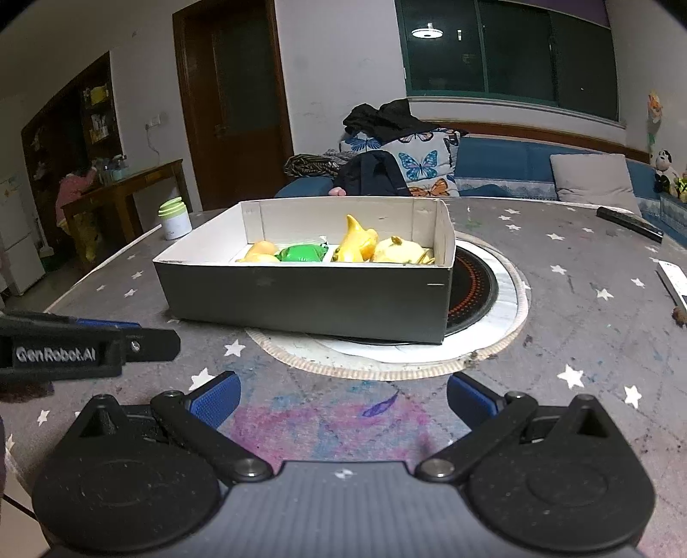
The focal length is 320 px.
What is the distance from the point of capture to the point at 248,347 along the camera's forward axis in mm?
271

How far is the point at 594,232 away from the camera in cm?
41.9

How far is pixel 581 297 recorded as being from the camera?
0.899 feet

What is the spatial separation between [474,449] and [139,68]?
3.145 metres

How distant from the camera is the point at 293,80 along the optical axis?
175.5 cm

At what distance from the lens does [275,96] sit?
77.67 inches

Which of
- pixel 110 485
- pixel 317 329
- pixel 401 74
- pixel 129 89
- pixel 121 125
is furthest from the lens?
pixel 121 125

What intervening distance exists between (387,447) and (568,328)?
0.201 metres

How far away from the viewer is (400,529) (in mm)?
40

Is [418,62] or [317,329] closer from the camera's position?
[317,329]

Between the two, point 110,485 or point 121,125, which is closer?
point 110,485

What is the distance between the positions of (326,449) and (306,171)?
1.592m

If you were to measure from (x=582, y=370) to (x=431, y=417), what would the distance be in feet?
0.440

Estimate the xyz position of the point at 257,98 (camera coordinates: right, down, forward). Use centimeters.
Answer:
(-64.6, -150.8, 201.5)

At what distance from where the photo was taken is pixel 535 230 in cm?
43.5

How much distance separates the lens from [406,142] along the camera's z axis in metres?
1.530

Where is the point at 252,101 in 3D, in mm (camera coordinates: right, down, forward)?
(-687, -1498, 2035)

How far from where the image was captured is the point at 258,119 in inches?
82.72

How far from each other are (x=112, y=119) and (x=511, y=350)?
11.384 feet

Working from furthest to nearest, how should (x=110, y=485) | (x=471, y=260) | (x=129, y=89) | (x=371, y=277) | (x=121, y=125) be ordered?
(x=121, y=125), (x=129, y=89), (x=471, y=260), (x=371, y=277), (x=110, y=485)

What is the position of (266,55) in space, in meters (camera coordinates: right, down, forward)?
(-0.563, -1.798, 1.818)

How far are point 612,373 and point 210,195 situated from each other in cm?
270.3

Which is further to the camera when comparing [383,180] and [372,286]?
[383,180]
